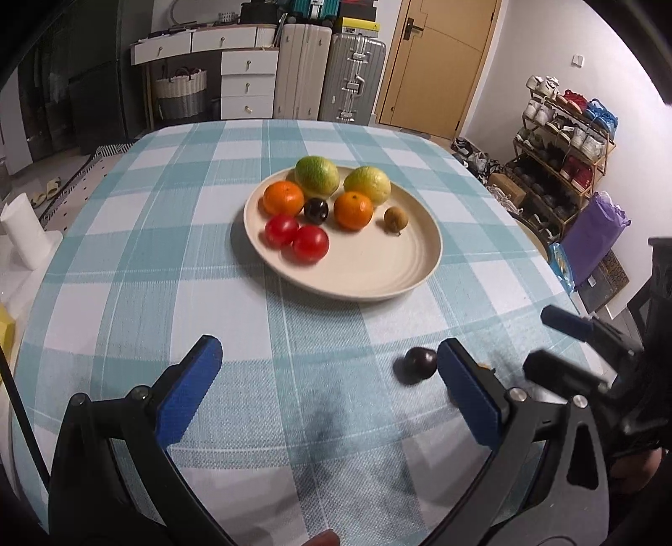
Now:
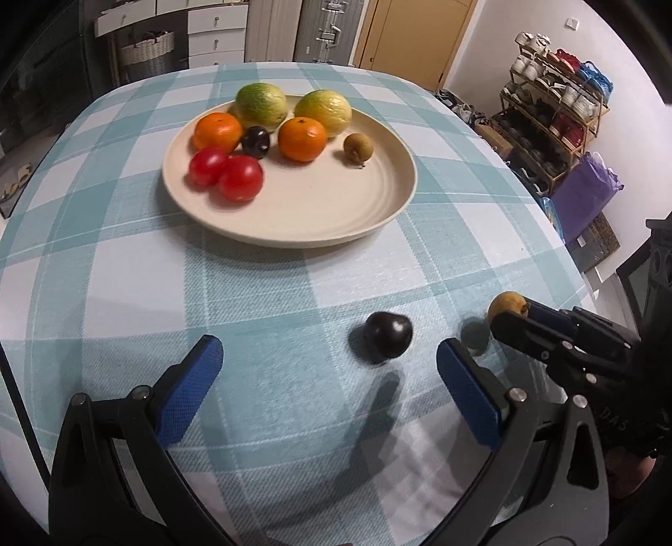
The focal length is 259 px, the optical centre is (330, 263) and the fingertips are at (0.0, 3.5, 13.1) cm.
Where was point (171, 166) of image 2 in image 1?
[249, 225]
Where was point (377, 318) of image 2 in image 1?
[414, 351]
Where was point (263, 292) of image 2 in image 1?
[331, 332]
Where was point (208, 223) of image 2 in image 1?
[288, 277]
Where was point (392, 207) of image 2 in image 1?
[424, 271]
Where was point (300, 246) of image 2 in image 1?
[357, 299]
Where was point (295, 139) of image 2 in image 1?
[349, 212]
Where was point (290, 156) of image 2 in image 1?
[345, 224]
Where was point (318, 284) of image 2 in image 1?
[370, 327]
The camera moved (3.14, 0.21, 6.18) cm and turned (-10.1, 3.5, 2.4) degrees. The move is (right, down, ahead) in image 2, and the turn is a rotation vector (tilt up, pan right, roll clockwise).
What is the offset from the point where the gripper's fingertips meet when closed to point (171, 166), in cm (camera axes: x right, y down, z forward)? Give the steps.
Match in image 1: (249, 225)
Lens distortion: too large to triangulate
Depth: about 16.9 cm
Right of the camera: about -12.8 cm
Down from the camera: about -7.7 cm
Offset = (right, down, depth) - fingertips = (-12.8, -7.7, 16.9) - (0.0, 3.5, 13.1) = (-12.8, -11.2, 3.8) cm
Would closing now pinch that exact spot? no
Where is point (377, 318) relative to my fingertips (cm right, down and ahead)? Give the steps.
Match in image 1: (414, 351)
Lens distortion: too large to triangulate
Depth: about 14.0 cm
Right of the camera = (x - centre x) * depth / focal length = (377 - 330) * 14.0 / 259 = 2.5 cm
Down from the camera = (y - centre y) * depth / focal length = (318 - 263) * 14.0 / 259 = 3.0 cm
Offset = (right, down, depth) - fingertips = (2.5, 3.0, 14.0) - (0.0, 3.5, 13.1) = (2.5, -0.5, 0.9) cm
Would closing now pinch that exact spot? maybe
